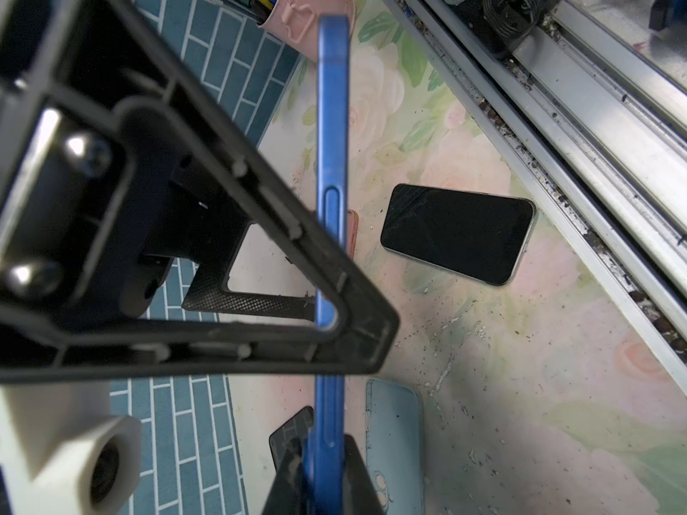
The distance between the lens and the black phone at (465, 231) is 0.28 metres.
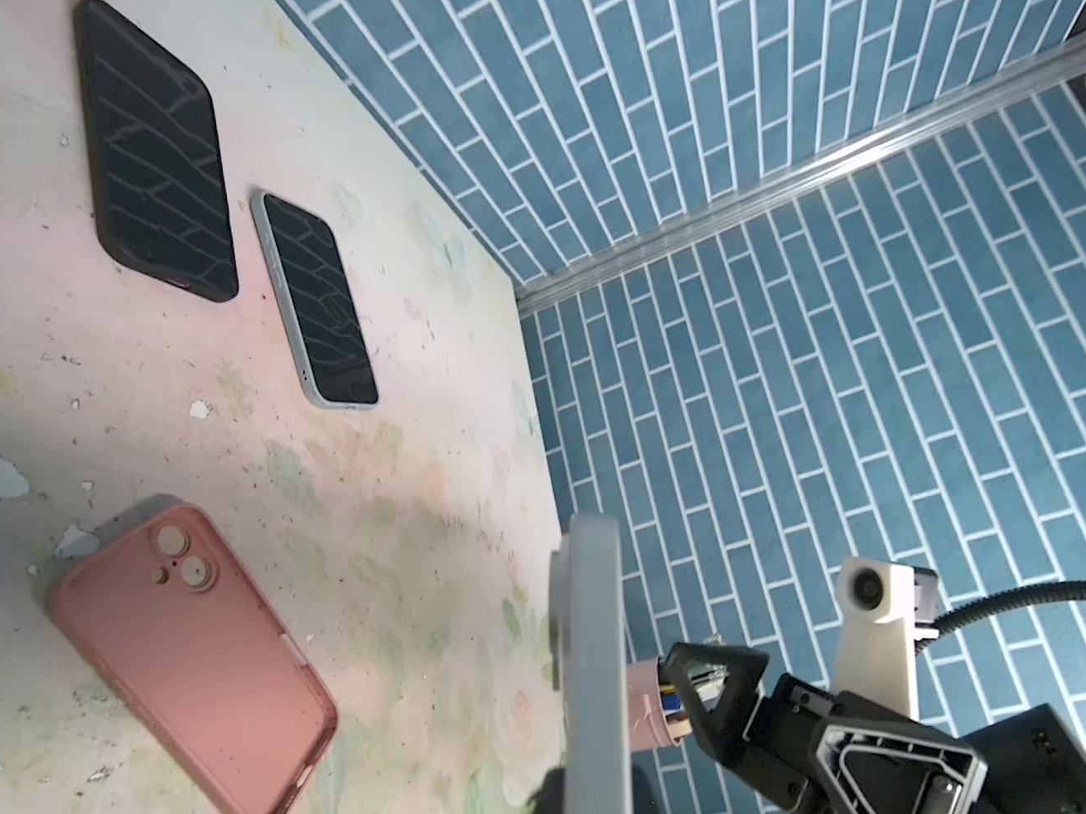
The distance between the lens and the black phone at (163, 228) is 0.31 metres.
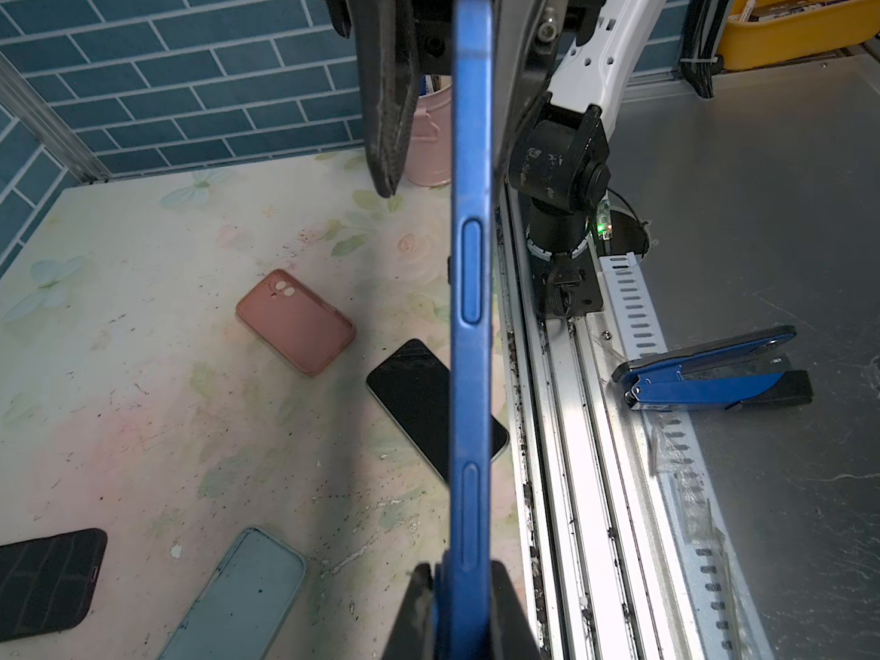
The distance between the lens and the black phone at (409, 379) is 0.41 metres.
